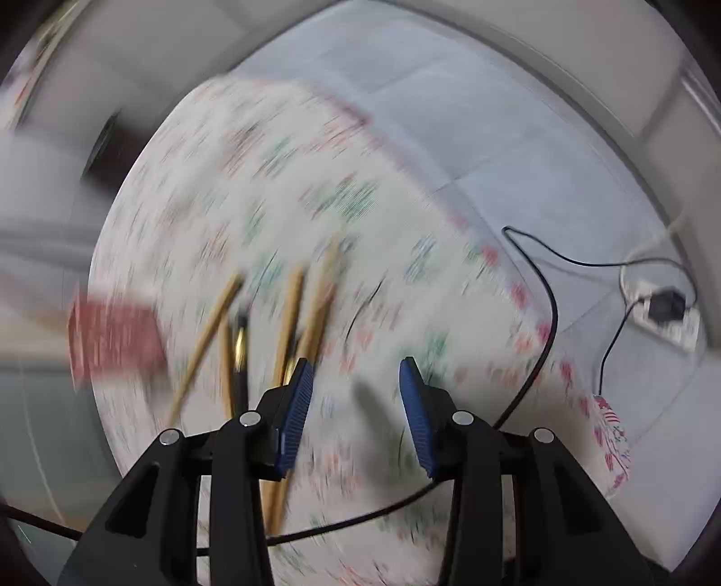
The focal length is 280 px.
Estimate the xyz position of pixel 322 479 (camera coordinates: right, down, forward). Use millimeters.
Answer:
(-22, 120, 154)

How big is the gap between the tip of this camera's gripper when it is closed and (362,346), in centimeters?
2.7

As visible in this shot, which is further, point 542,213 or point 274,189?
point 542,213

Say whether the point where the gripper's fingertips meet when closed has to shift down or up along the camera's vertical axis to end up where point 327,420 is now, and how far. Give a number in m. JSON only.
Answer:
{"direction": "down", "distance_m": 0.038}

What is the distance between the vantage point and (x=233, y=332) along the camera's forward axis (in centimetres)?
19.0

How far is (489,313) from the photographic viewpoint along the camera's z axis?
130 mm

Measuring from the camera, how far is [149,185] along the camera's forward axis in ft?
0.893

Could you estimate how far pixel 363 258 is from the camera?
0.159 meters

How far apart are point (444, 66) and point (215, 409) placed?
722mm

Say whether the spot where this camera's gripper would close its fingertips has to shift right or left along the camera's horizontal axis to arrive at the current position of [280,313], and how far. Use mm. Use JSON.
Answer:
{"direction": "left", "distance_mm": 50}

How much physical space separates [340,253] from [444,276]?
0.206 ft

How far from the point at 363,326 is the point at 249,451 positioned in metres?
0.100

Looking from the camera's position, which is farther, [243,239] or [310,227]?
[243,239]

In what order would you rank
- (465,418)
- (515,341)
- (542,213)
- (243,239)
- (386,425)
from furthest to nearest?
1. (542,213)
2. (243,239)
3. (386,425)
4. (515,341)
5. (465,418)

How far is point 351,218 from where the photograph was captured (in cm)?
16.4

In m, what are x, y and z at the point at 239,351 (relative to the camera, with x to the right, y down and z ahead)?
(-0.083, 0.039, 0.184)

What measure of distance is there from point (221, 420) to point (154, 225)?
22.6cm

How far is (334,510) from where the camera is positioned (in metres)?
0.148

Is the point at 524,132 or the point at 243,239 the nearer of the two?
the point at 243,239

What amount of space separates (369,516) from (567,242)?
0.440 metres

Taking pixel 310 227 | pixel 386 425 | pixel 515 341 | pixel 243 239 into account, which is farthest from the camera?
pixel 243 239

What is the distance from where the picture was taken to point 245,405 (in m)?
0.179

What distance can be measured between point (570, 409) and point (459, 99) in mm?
553

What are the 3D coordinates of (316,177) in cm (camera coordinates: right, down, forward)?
(-2.7, -8.3, 17.8)

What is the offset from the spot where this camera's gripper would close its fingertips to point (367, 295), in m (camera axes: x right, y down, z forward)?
(0.005, -0.038, 0.027)

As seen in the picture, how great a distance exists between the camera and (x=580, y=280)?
323 mm

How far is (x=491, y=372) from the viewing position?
0.126m
